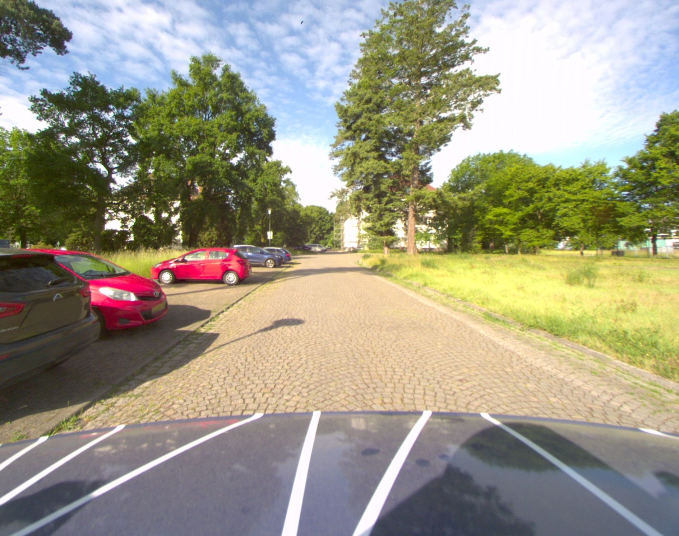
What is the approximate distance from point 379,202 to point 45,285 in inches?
1325

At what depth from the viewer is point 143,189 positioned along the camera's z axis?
3131cm

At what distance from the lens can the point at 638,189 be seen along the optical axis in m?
27.7

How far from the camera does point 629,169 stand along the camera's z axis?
28.5 metres

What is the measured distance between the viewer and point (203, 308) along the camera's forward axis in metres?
8.79

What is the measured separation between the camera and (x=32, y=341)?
2973mm

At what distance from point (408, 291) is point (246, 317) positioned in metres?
6.47

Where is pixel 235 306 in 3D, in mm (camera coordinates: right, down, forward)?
(-2928, 1079, 9037)

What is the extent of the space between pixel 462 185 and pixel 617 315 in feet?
180

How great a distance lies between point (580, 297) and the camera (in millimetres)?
9788

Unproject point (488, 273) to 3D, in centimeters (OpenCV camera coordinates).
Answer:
(703, 20, 1619)

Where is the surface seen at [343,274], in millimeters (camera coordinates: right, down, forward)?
(172, 348, 17842)

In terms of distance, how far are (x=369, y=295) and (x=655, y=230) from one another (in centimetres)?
2713

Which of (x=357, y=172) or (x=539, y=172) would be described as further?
(x=539, y=172)

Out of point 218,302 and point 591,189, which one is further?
point 591,189

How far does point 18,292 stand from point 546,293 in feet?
39.6

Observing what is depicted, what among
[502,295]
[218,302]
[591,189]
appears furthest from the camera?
[591,189]

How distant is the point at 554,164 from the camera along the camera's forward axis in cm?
3885

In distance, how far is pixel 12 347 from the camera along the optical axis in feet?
9.13

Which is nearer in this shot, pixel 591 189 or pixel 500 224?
pixel 591 189

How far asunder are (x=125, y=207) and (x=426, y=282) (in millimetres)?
35120

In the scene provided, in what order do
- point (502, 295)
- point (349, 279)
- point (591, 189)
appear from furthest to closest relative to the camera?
point (591, 189)
point (349, 279)
point (502, 295)

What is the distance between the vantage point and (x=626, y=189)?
27404mm
